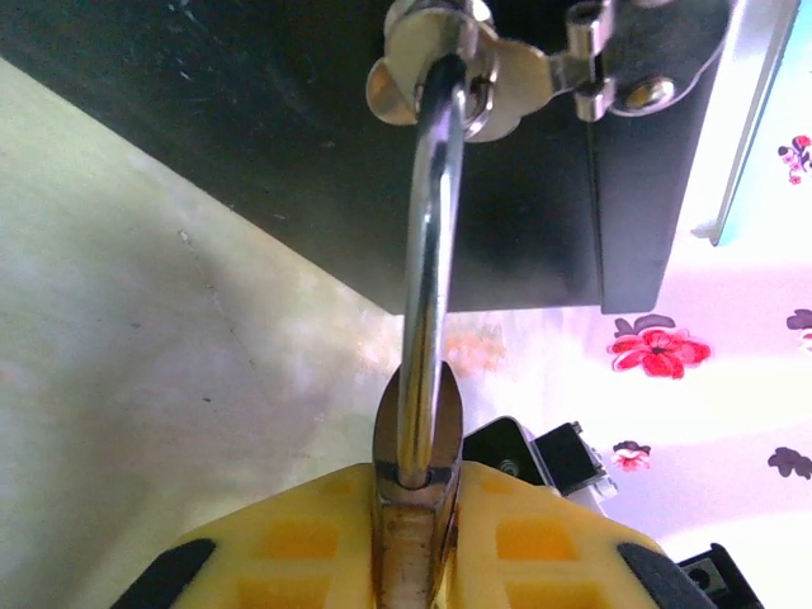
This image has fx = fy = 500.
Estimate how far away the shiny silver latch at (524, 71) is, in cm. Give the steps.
True size ≈ 3.8 cm
Edges: (371, 71), (702, 71)
Size in pixels = 702 - 371 = 331 px
Distance from the camera = focal length × true size / size in pixels = 500 × 3.8 / 331 = 5.7 cm
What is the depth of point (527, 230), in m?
0.104
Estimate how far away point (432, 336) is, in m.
0.060
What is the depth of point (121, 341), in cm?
7.9
